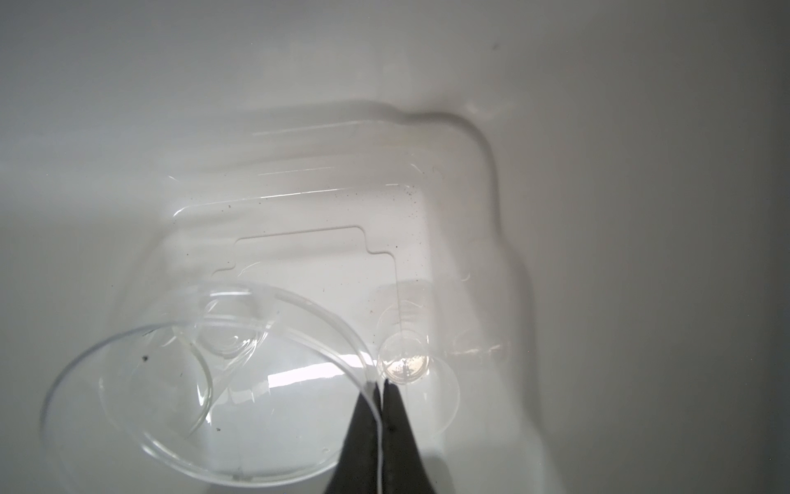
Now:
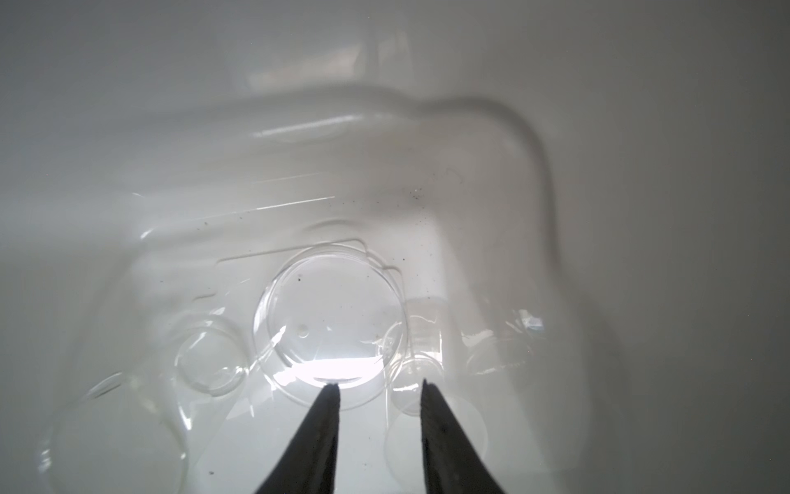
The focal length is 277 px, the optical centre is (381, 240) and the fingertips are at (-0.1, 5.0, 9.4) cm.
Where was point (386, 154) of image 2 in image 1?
[382, 155]
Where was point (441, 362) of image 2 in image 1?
[427, 337]
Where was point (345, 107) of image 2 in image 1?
[347, 115]
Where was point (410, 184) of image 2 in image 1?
[403, 180]
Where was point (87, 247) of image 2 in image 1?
[125, 222]
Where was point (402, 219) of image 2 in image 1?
[396, 211]
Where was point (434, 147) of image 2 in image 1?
[422, 151]
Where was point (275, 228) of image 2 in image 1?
[287, 213]
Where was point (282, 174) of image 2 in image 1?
[296, 168]
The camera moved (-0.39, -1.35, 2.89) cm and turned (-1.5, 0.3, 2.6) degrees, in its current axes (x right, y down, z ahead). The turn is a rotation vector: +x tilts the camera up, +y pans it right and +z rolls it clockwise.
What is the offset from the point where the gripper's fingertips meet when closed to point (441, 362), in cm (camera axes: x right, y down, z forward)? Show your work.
In image 1: (427, 337)
Lens distortion: small
Corrected for the turn = (427, 337) rotated by (1.5, -0.3, -2.6) degrees = (429, 327)
Disparity in y = 327 - 362 = -35 px
Pixels from centre = 327 - 240 = 87 px
Depth = (focal length × move down - pixels from centre × move ahead) / disparity = (277 × (-1.35) - 87 × 2.89) / (-35) = (-373.95 - 251.43) / (-35) = -625.38 / (-35) = 17.9 cm
Right of the camera ≈ 3.9 cm
Down from the camera ≈ 7.3 cm
Offset = (right, down, depth) - fingertips = (3.9, 7.3, 17.9) - (-0.1, 5.0, 9.4) = (4.0, 2.3, 8.5) cm
Is that point where the fingertips would close? no
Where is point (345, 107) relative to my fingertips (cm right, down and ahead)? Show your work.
In image 1: (347, 115)
Lens distortion: small
Corrected for the turn = (347, 115) rotated by (1.5, -0.3, -2.6) degrees = (339, 108)
Disparity in x = 339 - 345 = -6 px, too small to triangulate
Depth by eye ≈ 16.4 cm
Right of the camera ≈ -2.1 cm
Down from the camera ≈ -7.4 cm
Offset = (right, down, depth) - fingertips = (-2.1, -7.4, 16.4) - (-0.1, 5.0, 9.4) = (-2.0, -12.4, 7.0) cm
Is that point where the fingertips would close? no
